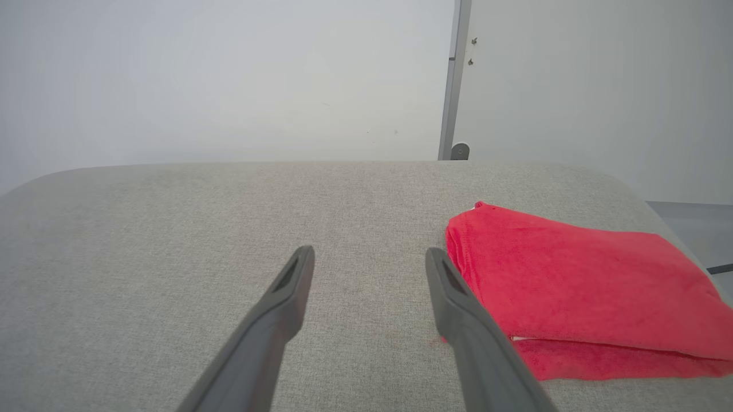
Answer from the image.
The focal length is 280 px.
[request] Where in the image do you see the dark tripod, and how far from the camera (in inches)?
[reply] not found
[request] Between the spot at pixel (555, 40) and the garment at (572, 274), which is nearer the lens?
[reply] the garment at (572, 274)
[request] Determine the distance from the spot at pixel (618, 96) to the spot at pixel (433, 47).
[reply] 17.4 inches
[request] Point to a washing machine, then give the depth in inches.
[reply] no washing machine visible
[request] What is the distance between the camera and the spot at pixel (379, 141)?
[reply] 26.5 inches
